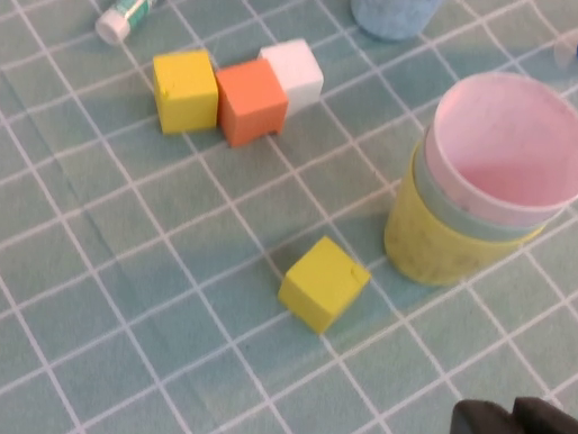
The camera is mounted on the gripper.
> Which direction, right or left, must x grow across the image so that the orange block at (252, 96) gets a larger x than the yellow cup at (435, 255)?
left
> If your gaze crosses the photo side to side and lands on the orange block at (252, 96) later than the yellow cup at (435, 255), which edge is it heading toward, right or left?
left
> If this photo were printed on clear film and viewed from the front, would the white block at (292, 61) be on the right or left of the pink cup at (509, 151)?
left
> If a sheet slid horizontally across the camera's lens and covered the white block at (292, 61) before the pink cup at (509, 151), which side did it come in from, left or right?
left
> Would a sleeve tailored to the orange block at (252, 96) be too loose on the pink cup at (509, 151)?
no
